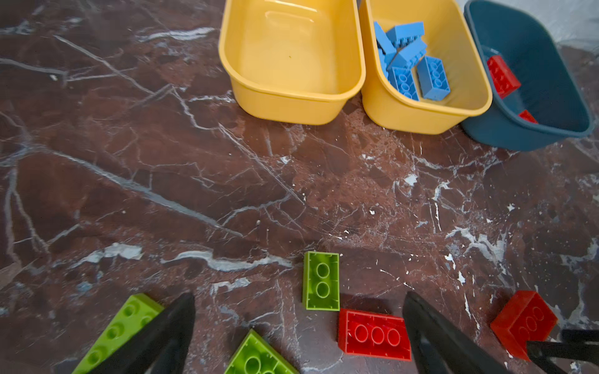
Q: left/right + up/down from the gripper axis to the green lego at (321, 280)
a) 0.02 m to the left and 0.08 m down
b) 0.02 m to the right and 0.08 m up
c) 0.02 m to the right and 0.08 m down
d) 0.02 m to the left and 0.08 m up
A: c
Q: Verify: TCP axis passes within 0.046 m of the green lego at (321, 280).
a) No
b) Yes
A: a
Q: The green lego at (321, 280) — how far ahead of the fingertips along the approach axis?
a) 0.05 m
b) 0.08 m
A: b
